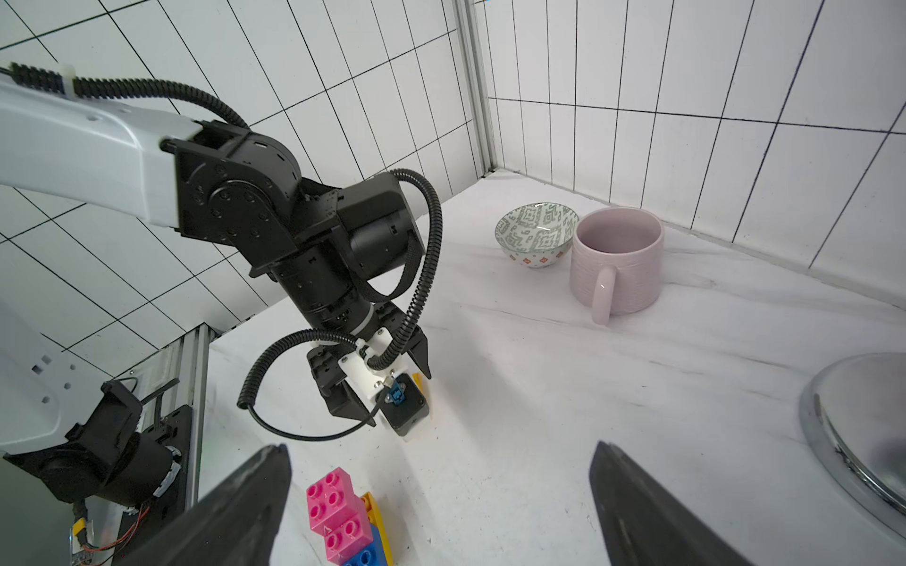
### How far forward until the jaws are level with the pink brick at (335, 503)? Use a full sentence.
Counting only the direction the gripper points, the pink brick at (335, 503) is ahead of the jaw tips by 8.8 centimeters.

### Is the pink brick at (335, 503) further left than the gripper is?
yes

